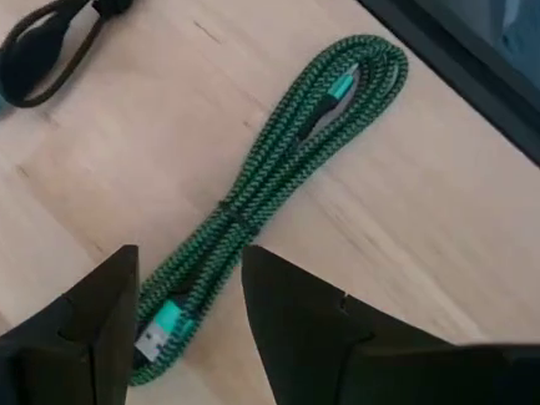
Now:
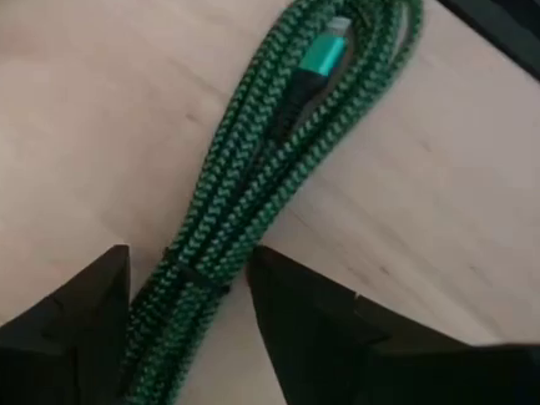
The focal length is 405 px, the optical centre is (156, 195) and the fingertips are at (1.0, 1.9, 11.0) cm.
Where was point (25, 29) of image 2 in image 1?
[141, 56]
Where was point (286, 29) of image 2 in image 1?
[315, 71]
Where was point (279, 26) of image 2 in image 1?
[311, 69]
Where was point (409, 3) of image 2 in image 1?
[399, 63]
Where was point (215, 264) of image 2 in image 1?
[254, 214]
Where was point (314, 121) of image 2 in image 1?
[330, 130]
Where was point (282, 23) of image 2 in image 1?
[313, 67]
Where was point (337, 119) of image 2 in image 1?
[344, 130]
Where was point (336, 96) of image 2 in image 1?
[345, 116]
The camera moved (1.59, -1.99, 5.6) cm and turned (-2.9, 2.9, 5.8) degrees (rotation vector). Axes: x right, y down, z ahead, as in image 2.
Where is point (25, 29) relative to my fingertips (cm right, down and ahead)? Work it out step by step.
Same point in image 1: (141, 56)
Lens distortion: small
With the camera's turn undone = (141, 56) rotated by (2.9, -2.9, -5.8) degrees = (105, 35)
Parallax in x = 105 − 25 = 80 px
Pixels from centre = 105 − 156 = -51 px
Depth = (focal length × move right − pixels from centre × move ahead) / parallax = (405 × 1.59 − (-51) × 5.6) / 80 = (643.95 − (-285.6)) / 80 = 929.55 / 80 = 11.6 cm
Right of the camera = (x − centre x) × depth / focal length = (25 − 156) × 11.6 / 405 = -3.8 cm
Down from the camera = (y − centre y) × depth / focal length = (29 − 195) × 11.6 / 405 = -4.8 cm
From the fingertips = (right, down, depth) − fingertips = (-3.8, -4.8, 11.6) − (1.0, 1.9, 11.0) = (-4.8, -6.7, 0.6) cm
Between the fingers? no
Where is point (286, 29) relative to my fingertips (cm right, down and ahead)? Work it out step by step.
Same point in image 1: (315, 71)
Lens distortion: small
With the camera's turn undone = (315, 71) rotated by (2.9, -2.9, -5.8) degrees = (280, 36)
Parallax in y = 36 − 29 = 7 px, too small to triangulate
Estimated depth ≈ 10.6 cm
Right of the camera = (x − centre x) × depth / focal length = (286 − 156) × 10.6 / 405 = 3.4 cm
Down from the camera = (y − centre y) × depth / focal length = (29 − 195) × 10.6 / 405 = -4.3 cm
From the fingertips = (right, down, depth) − fingertips = (3.4, -4.3, 10.6) − (1.0, 1.9, 11.0) = (2.4, -6.2, -0.4) cm
Between the fingers? no
